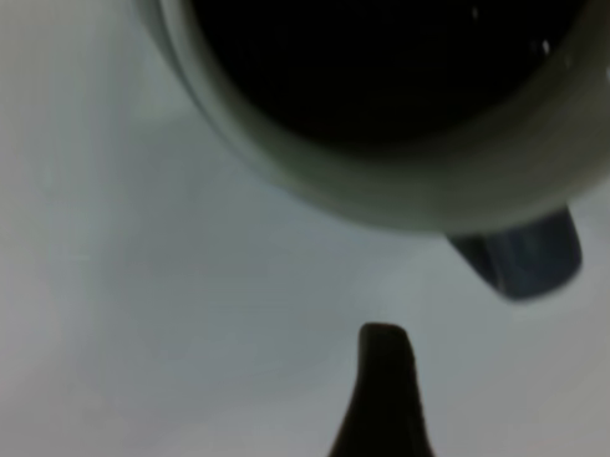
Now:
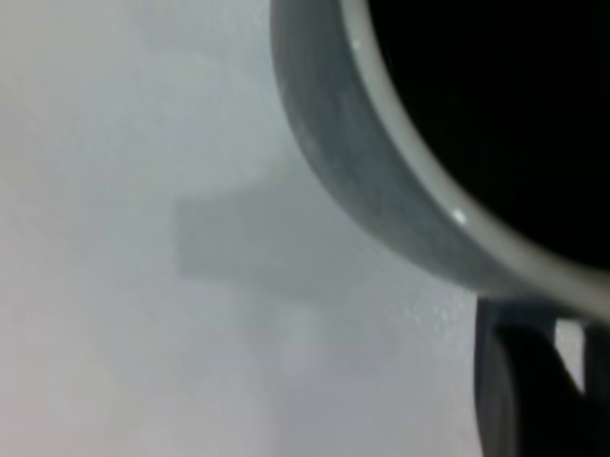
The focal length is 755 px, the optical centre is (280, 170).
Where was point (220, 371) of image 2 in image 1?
out of view
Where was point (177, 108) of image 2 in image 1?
out of view
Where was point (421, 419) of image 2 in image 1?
out of view
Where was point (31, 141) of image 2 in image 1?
out of view
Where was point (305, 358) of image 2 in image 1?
out of view
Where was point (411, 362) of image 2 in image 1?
out of view
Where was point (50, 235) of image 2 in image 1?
out of view
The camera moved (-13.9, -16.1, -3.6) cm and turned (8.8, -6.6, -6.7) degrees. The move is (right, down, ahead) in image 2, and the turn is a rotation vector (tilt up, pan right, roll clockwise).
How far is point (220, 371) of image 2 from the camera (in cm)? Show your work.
Same point in image 1: out of view, so can't triangulate
Depth ≈ 20.5 cm
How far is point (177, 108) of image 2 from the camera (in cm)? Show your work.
Same point in image 1: out of view, so can't triangulate
Depth ≈ 18.6 cm
